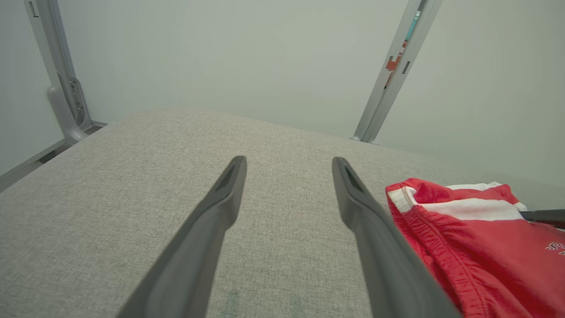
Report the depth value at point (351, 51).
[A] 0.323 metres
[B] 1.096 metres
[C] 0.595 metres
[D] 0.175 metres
C
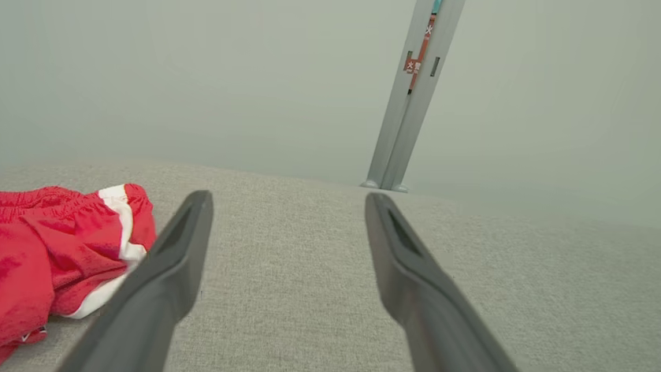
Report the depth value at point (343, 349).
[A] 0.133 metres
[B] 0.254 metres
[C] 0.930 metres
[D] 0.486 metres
B
